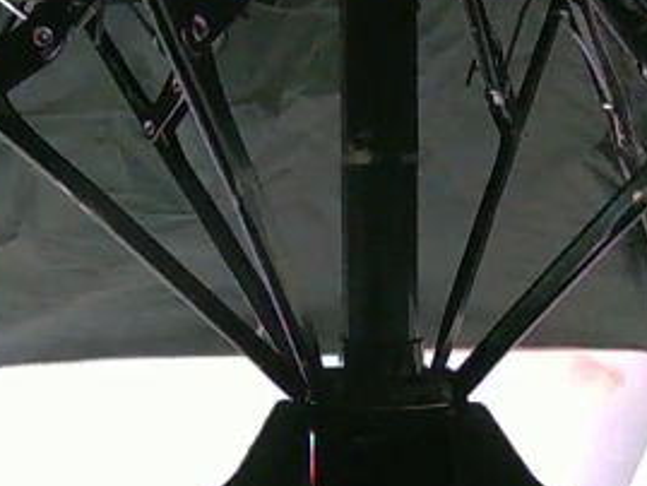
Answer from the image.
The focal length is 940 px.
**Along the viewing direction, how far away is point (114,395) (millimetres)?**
701 millimetres or so.

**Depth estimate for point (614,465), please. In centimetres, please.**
The depth is 78.4 centimetres.

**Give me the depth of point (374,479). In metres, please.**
The depth is 0.130 metres.

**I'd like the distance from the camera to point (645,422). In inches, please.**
Its depth is about 30.4 inches.

